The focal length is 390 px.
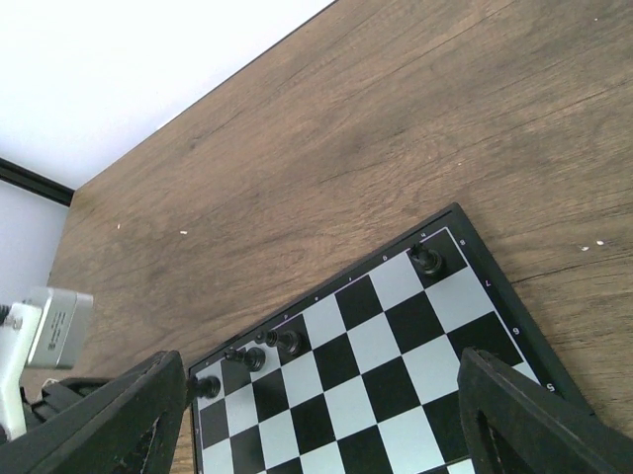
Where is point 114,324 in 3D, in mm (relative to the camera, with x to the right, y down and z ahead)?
(-261, 114, 498)

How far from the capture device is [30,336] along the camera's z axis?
0.19 metres

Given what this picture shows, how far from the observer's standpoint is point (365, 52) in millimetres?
406

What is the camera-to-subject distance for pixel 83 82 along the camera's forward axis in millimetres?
593

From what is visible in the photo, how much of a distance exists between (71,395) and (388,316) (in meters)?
0.20

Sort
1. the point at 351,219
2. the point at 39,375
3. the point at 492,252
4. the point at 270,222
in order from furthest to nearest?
the point at 39,375 > the point at 270,222 > the point at 351,219 > the point at 492,252

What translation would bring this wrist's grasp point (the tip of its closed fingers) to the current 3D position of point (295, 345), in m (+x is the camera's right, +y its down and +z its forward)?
(-0.016, 0.047, 0.196)

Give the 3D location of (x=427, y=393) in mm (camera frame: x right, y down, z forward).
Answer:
(67, 93, 228)

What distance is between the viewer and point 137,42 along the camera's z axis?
0.54m

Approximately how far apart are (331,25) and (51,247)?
696mm

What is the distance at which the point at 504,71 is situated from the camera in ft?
0.98

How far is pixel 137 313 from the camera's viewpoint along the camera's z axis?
47.4 cm

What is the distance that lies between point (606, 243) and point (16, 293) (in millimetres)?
869

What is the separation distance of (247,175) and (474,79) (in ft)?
0.83

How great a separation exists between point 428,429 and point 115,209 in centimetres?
58.9

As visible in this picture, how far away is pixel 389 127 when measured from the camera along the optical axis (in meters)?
0.35

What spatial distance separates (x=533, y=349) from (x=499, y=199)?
0.10 m

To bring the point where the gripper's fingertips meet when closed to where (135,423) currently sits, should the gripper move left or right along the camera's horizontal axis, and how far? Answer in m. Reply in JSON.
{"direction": "left", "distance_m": 0.037}

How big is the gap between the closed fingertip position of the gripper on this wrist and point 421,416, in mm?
161

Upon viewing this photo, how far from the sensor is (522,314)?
21.5cm

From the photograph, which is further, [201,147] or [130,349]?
[201,147]

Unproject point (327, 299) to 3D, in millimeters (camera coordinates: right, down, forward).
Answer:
(10, 48, 296)

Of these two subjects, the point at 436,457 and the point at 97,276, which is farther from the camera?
the point at 97,276

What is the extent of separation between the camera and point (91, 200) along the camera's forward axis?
0.71 meters

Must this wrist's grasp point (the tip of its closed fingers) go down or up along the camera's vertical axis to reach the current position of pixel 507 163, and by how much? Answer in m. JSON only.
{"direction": "up", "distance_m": 0.086}

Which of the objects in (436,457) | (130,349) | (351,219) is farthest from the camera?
(130,349)
